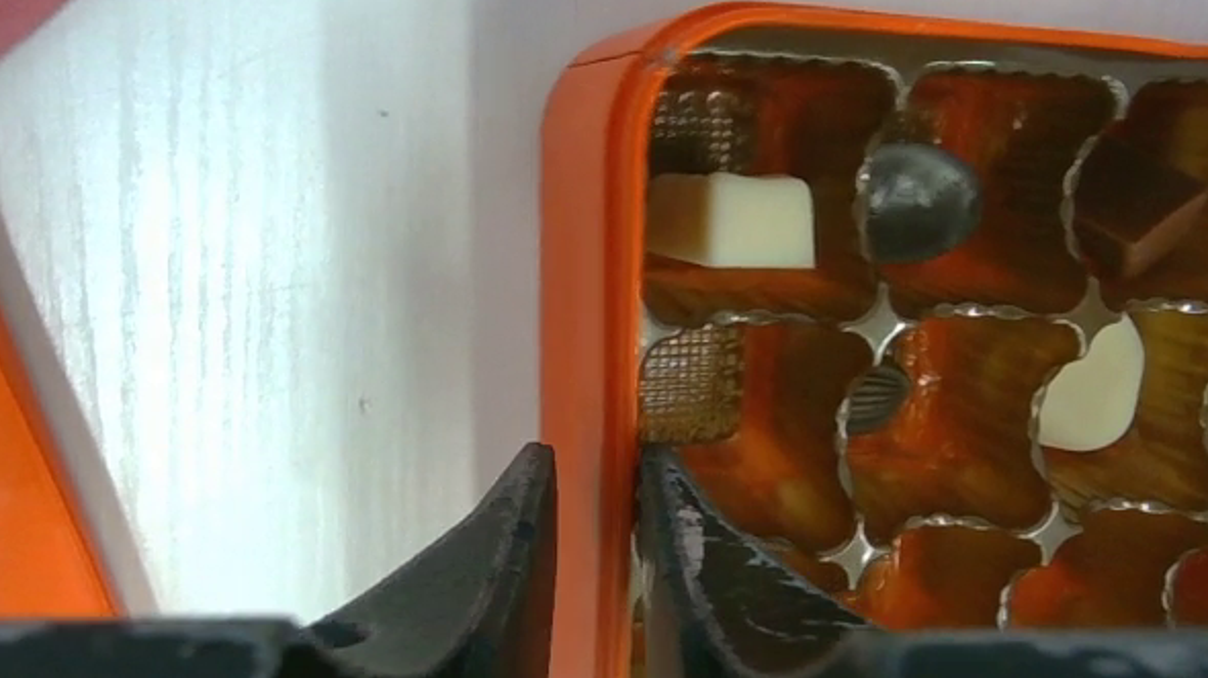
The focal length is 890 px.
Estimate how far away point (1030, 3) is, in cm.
19.5
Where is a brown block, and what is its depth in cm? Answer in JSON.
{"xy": [1139, 203], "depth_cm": 17.6}
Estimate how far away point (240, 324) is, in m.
0.17
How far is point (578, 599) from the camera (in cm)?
15.0
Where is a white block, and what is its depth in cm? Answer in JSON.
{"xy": [729, 220], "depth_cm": 15.1}
